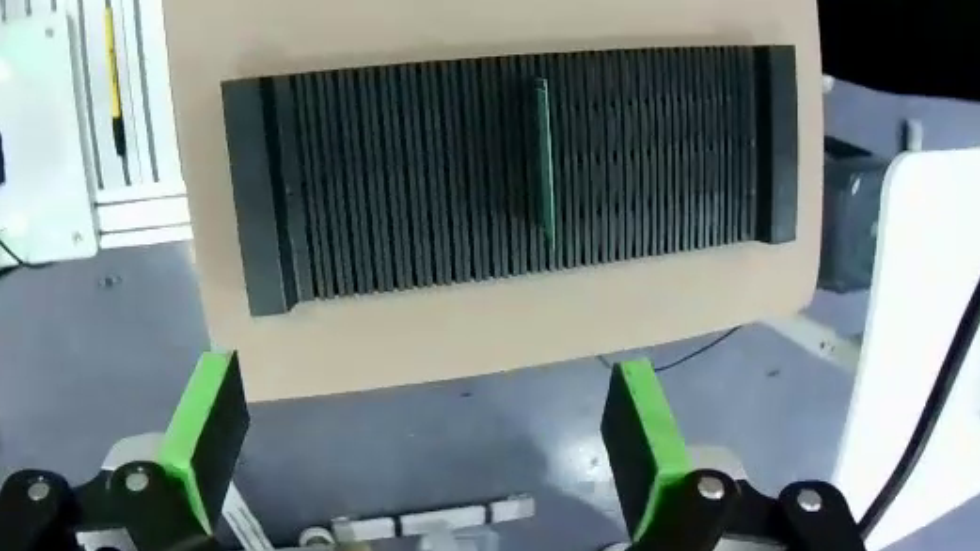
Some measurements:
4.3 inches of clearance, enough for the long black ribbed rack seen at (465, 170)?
No
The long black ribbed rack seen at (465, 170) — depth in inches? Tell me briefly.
Depth: 20.6 inches.
